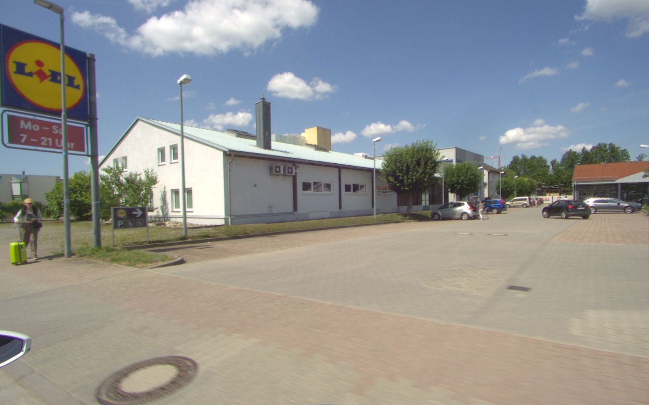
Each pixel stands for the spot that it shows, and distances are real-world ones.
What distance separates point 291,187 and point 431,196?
24.5 meters

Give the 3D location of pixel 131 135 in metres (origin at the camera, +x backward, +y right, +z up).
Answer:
(-25.04, -14.56, 5.31)

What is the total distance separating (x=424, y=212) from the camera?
114ft

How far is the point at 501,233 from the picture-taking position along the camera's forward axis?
14.6 m

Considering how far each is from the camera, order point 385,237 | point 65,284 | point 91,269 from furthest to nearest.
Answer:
point 385,237 > point 91,269 > point 65,284

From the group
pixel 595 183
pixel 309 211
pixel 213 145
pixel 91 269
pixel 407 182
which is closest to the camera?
pixel 91 269

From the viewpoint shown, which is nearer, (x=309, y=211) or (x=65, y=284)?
(x=65, y=284)

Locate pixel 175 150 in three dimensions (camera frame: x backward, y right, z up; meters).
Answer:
(-21.61, -9.70, 3.68)

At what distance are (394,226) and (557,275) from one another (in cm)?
1562

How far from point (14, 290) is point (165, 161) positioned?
61.6 ft

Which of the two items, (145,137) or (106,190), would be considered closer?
(106,190)

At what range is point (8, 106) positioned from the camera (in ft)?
27.3

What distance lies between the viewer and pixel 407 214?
2844 centimetres

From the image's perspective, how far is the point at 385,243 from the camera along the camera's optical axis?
1151 cm

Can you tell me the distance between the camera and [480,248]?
9.79 meters

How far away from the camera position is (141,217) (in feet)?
38.5

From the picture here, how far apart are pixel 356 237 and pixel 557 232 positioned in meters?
8.64

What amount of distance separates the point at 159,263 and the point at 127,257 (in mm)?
1102

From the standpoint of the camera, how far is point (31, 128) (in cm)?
873

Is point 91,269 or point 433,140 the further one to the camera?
point 433,140

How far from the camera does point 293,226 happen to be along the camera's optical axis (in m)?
17.9

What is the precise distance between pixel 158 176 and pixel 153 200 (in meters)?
2.12

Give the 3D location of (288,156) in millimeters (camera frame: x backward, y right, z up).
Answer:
(-21359, -2321, 3224)
